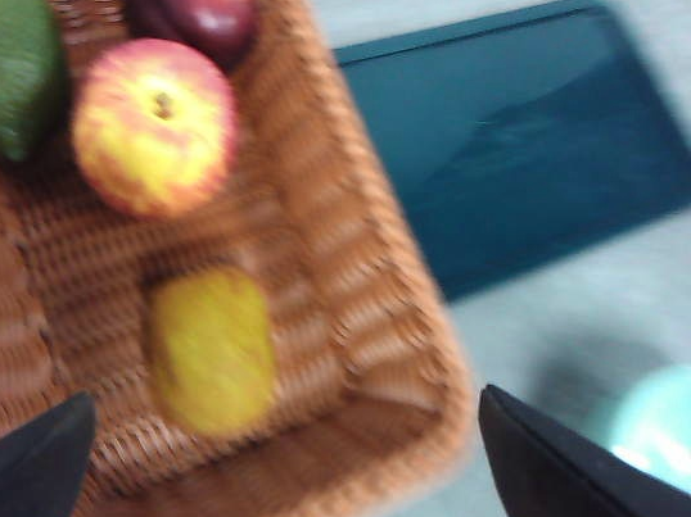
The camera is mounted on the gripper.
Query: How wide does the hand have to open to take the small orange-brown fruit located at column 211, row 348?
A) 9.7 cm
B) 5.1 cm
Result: B
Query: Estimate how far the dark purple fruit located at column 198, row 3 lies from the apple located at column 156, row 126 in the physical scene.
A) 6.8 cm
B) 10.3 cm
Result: A
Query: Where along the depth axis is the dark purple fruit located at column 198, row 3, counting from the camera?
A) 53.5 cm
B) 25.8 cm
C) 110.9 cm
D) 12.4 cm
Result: B
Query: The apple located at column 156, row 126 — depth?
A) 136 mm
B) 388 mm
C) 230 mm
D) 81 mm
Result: C
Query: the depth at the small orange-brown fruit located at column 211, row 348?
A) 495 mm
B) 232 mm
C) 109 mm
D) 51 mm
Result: B
